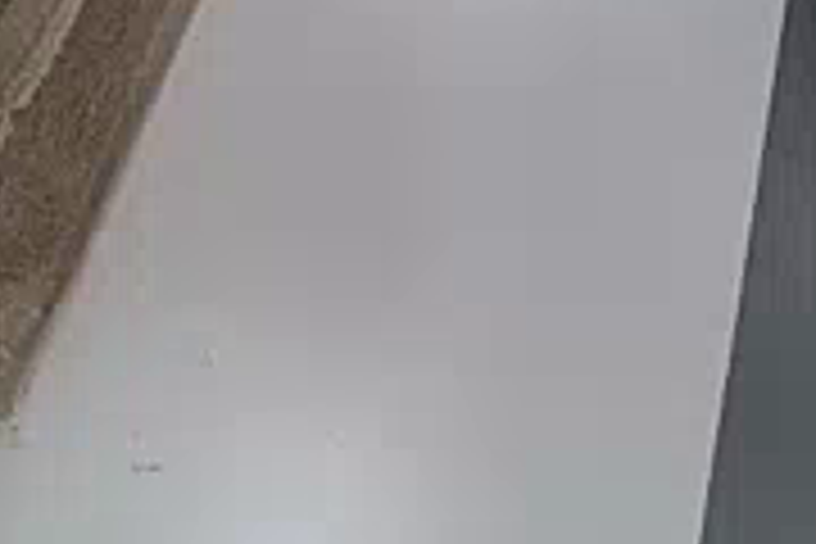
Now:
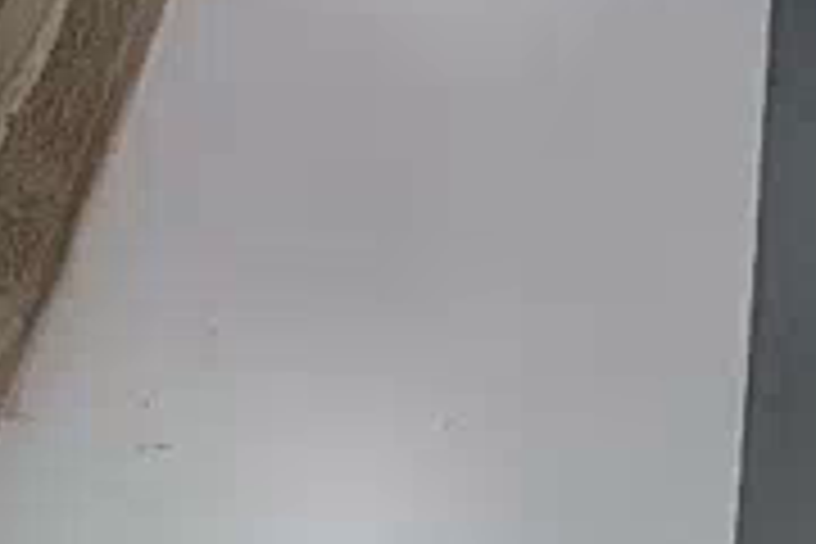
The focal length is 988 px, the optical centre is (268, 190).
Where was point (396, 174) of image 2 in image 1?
[403, 204]
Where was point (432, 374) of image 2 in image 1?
[421, 398]
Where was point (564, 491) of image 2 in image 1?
[537, 519]
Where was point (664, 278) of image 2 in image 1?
[650, 319]
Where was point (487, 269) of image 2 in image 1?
[482, 301]
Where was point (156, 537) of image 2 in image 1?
[147, 539]
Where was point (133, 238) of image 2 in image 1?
[147, 251]
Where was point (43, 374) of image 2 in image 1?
[51, 377]
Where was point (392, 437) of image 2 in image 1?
[378, 457]
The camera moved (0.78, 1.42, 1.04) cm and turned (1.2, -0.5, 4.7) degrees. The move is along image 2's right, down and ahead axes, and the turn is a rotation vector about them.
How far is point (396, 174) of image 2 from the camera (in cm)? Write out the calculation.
In image 1: (403, 204)
Lens distortion: small
With the camera's turn undone = (403, 204) rotated by (-1.2, 0.5, -4.7) degrees = (413, 213)
Shift in y = 213 − 174 = 39 px
Pixels from centre = 213 − 190 = 23 px
Depth = (focal length × move down − pixels from centre × move ahead) / shift = (988 × 1.42 − 23 × 1.04) / 39 = (1402.96 − 23.92) / 39 = 1379.04 / 39 = 35.4 cm
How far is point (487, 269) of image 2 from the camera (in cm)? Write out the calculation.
In image 1: (482, 301)
Lens distortion: small
With the camera's turn undone = (482, 301) rotated by (-1.2, 0.5, -4.7) degrees = (501, 304)
Shift in y = 304 − 269 = 35 px
Pixels from centre = 304 − 190 = 114 px
Depth = (focal length × move down − pixels from centre × move ahead) / shift = (988 × 1.42 − 114 × 1.04) / 35 = (1402.96 − 118.56) / 35 = 1284.4 / 35 = 36.7 cm
